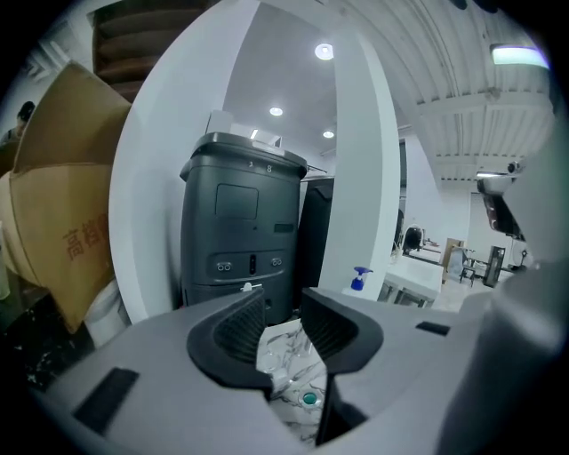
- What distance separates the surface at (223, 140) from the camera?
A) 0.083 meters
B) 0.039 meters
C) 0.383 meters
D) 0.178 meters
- C) 0.383 meters
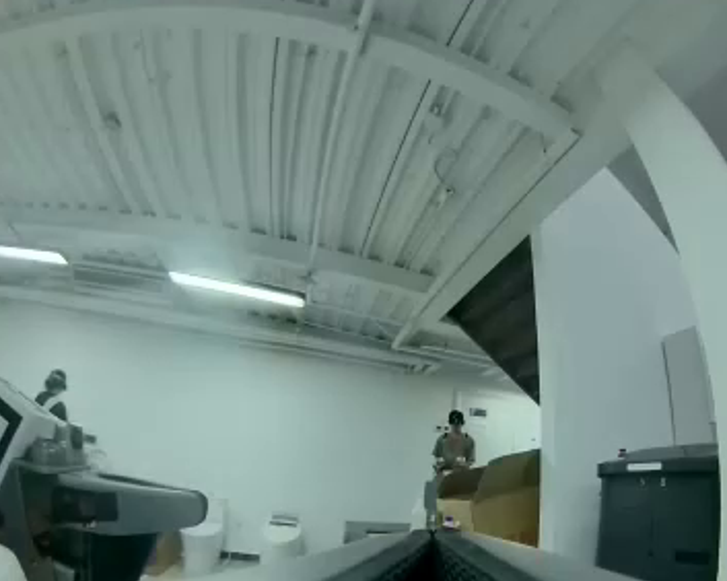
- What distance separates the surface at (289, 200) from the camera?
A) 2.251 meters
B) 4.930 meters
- A) 2.251 meters
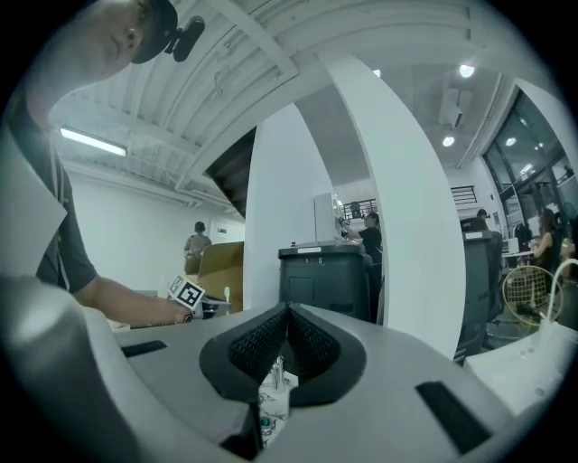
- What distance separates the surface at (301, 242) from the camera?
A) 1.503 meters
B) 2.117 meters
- A) 1.503 meters
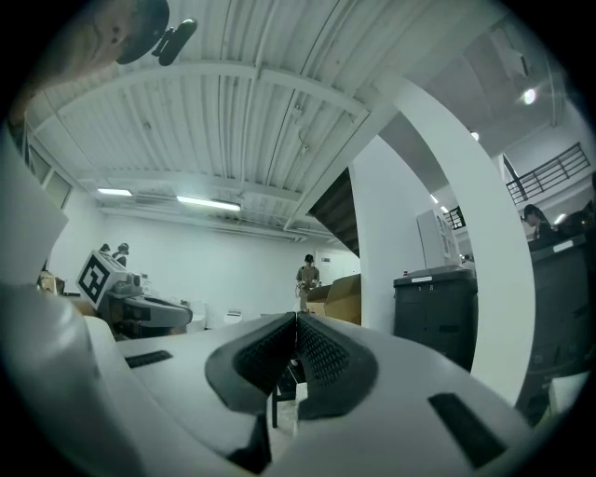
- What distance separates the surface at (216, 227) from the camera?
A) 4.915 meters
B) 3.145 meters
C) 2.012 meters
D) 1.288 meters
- B) 3.145 meters
